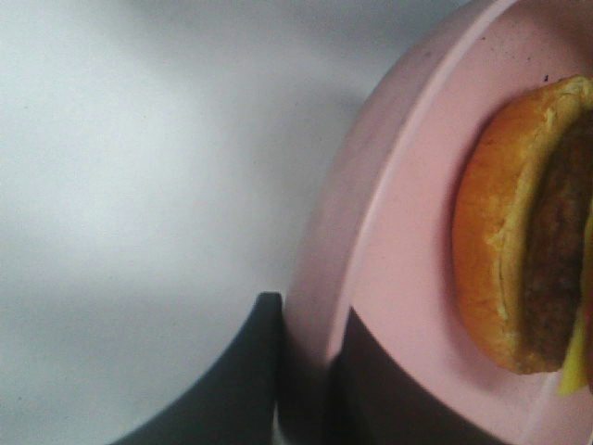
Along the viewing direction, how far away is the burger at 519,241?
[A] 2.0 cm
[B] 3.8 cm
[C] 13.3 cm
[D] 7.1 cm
C
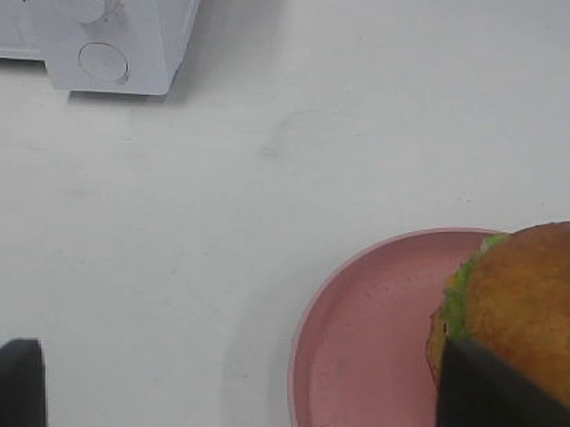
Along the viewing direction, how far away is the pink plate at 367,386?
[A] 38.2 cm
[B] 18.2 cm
A
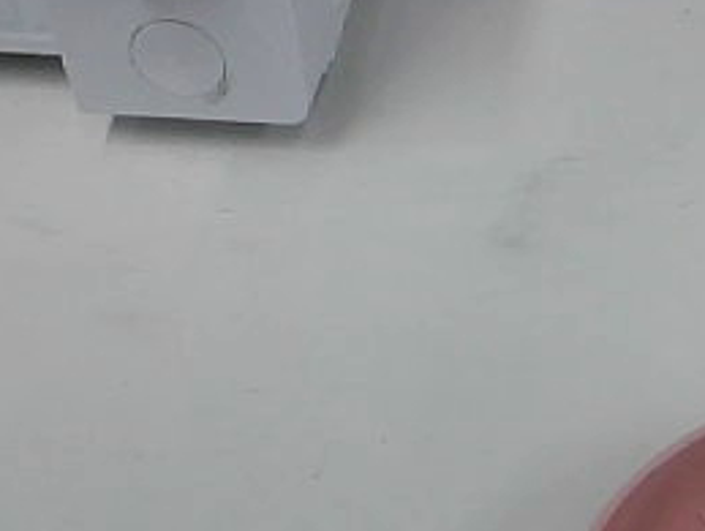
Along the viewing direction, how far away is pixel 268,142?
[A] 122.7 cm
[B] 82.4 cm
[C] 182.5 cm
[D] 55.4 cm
D
